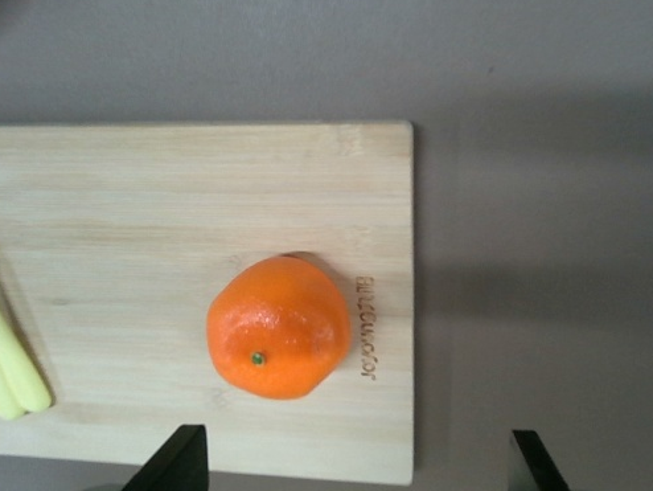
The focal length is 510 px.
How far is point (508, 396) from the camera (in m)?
0.329
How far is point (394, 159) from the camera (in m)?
0.266
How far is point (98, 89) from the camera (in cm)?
27.9
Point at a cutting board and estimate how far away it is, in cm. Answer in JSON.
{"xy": [118, 228], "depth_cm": 29.8}
